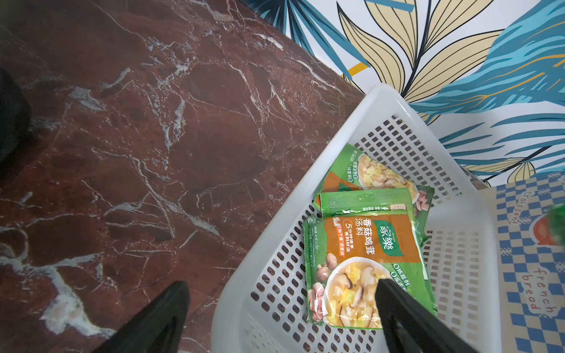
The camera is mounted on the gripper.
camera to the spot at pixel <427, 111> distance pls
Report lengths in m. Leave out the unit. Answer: 0.492
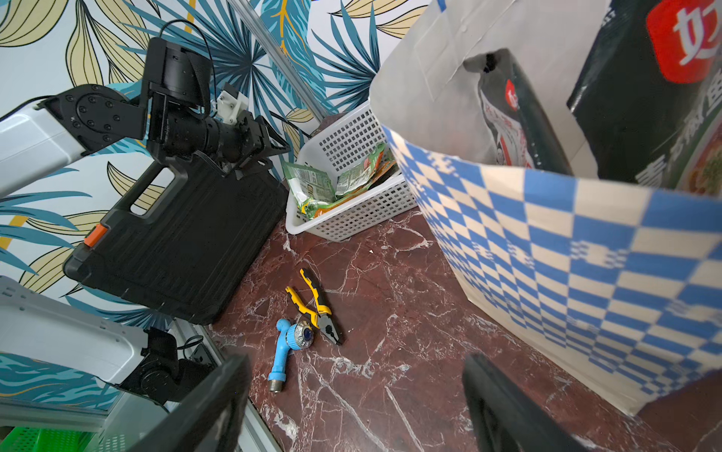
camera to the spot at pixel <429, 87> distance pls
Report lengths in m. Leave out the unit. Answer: 0.187
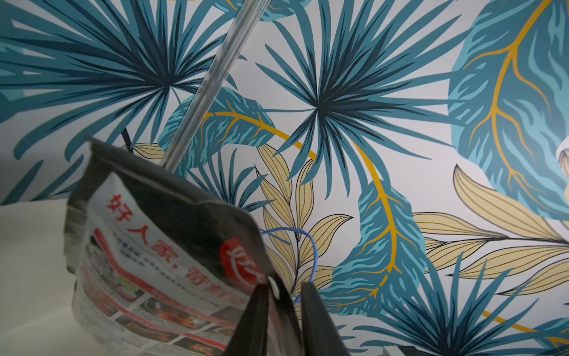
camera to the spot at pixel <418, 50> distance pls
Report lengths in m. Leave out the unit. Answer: 0.385
